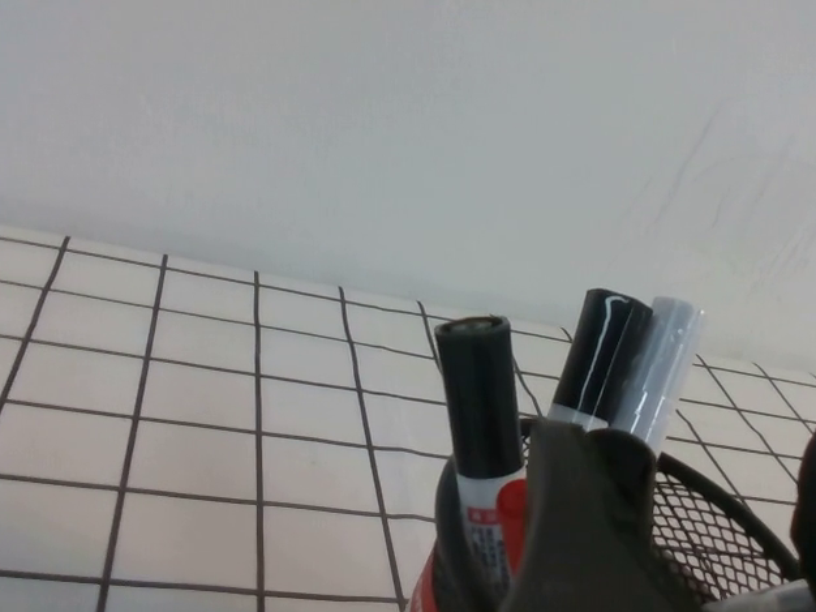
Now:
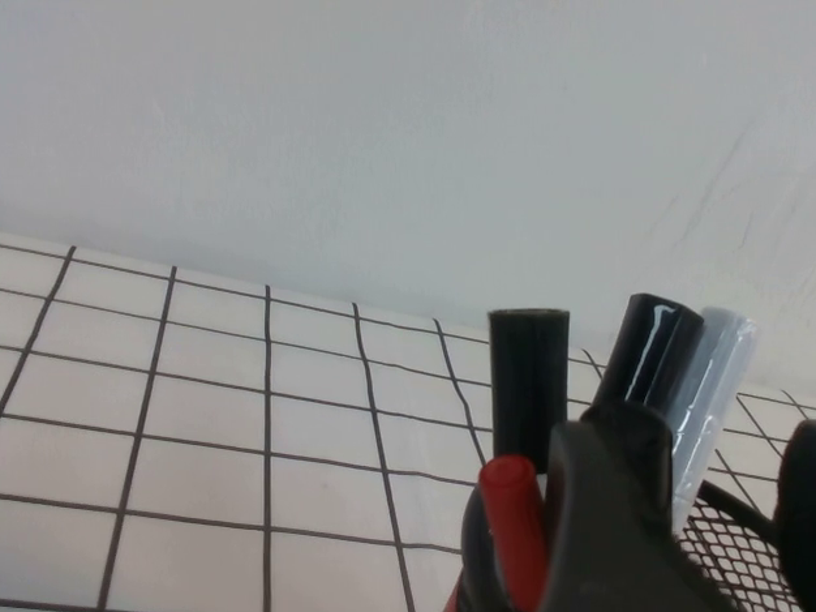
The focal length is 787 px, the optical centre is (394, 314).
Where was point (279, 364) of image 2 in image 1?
[268, 348]
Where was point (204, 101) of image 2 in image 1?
[190, 94]
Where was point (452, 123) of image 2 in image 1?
[432, 112]
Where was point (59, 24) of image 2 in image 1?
[48, 22]
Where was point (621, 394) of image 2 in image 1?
[580, 380]
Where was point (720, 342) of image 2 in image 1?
[668, 330]
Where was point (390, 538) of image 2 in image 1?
[375, 509]
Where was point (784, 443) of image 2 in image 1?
[753, 414]
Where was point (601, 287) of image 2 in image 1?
[578, 268]
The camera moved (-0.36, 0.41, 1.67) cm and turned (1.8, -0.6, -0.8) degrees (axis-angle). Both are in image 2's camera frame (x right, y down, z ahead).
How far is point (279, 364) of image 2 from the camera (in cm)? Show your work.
Same point in image 1: (268, 348)
Lens distortion: small
Corrected for the turn = (268, 348) rotated by (-1.8, 0.6, 0.8) degrees = (276, 371)
Shift in y = 371 − 364 = 7 px, too small to triangulate
Depth ≈ 37.0 cm
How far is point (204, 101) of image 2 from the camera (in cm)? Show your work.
Same point in image 1: (190, 94)
Lens distortion: small
Corrected for the turn = (190, 94) rotated by (-1.8, 0.6, 0.8) degrees = (203, 118)
Shift in y = 118 − 101 = 17 px
Pixels from centre = 118 − 314 = -196 px
Depth = (focal length × move down − pixels from centre × move ahead) / shift = (787 × 0.41 − (-196) × 1.67) / 17 = (322.67 − (-327.32)) / 17 = 649.99 / 17 = 38.2 cm
